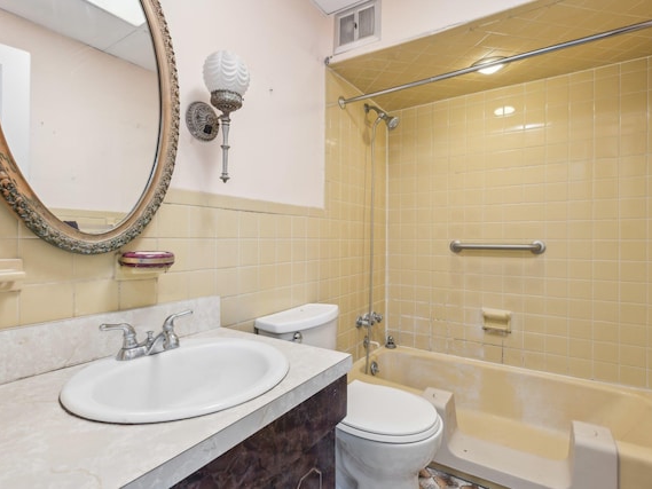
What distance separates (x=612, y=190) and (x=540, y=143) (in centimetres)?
44

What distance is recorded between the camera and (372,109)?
2.22m

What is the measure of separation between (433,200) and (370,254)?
576mm

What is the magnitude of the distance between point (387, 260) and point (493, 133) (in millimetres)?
1065

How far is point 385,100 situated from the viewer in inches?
88.8

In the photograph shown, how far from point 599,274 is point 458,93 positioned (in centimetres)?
133

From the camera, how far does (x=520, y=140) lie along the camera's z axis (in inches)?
78.9

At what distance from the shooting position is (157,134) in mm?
1022

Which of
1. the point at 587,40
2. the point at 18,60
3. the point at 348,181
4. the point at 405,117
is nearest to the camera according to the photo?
the point at 18,60

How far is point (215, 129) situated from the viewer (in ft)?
3.91

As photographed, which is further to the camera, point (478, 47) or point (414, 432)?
point (478, 47)

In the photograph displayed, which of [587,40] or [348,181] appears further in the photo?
[348,181]

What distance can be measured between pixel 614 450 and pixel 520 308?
85 cm

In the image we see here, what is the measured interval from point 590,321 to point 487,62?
1477 mm

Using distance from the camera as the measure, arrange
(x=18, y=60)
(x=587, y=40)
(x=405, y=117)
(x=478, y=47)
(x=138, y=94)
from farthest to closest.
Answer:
(x=405, y=117), (x=478, y=47), (x=587, y=40), (x=138, y=94), (x=18, y=60)

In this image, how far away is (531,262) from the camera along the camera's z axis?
1.98 m

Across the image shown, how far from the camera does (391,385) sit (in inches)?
70.8

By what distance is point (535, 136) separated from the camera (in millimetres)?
1966

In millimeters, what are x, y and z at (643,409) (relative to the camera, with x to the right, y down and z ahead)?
(1530, 795, 1616)

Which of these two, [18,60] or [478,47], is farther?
[478,47]

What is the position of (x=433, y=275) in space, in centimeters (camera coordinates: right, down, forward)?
(73, 21, 227)

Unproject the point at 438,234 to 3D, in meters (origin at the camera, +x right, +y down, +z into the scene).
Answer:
(0.76, -0.07, 2.26)

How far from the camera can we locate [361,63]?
178 cm
